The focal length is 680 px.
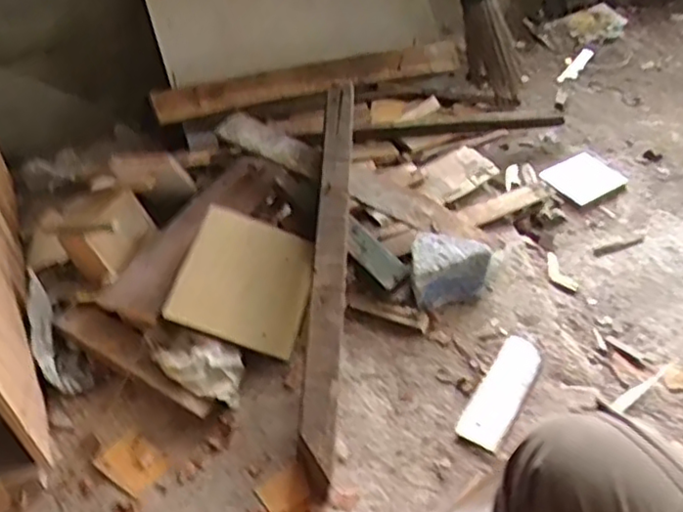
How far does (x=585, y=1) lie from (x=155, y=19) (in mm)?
1107

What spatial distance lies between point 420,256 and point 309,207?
209 mm

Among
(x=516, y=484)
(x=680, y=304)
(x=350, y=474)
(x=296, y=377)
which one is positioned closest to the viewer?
(x=516, y=484)

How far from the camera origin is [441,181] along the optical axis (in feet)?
4.264

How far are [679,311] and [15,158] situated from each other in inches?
52.85

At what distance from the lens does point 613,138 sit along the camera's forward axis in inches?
59.20

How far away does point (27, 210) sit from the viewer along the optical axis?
55.29 inches

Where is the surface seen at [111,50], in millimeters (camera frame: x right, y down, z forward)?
(-452, -404, 1338)

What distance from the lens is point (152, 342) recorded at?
1039 millimetres

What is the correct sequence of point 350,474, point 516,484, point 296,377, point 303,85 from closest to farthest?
1. point 516,484
2. point 350,474
3. point 296,377
4. point 303,85

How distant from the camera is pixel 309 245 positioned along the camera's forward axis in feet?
3.702

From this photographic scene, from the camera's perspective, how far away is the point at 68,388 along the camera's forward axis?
1018mm

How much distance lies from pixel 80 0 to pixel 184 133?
1.011 ft

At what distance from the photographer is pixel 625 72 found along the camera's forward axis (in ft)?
5.821

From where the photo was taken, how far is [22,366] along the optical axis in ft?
3.141

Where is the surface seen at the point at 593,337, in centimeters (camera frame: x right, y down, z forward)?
(40.0, 13.0, 108.3)

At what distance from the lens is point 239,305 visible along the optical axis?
1.071 m

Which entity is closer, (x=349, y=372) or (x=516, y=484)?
(x=516, y=484)

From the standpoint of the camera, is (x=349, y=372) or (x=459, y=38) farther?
(x=459, y=38)

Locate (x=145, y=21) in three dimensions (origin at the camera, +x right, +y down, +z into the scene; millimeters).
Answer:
(-395, -474, 1375)

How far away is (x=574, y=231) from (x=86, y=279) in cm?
88.3

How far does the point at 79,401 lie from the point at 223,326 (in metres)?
0.238

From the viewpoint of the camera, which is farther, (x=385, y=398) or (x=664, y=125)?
(x=664, y=125)
